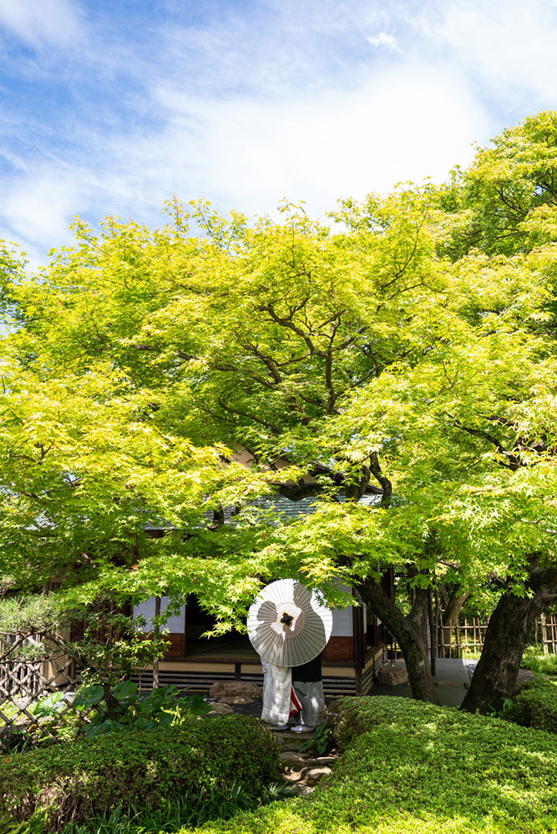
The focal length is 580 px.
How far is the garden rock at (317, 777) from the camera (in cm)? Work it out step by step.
Endpoints: (304, 783), (329, 768)
Real size ≈ 40.3 cm
Apparent size = √((329 − 304)² + (783 − 768)²) = 29 px
Depth = focal length × real size / apparent size = 580 × 40.3 / 29 = 806.0 cm
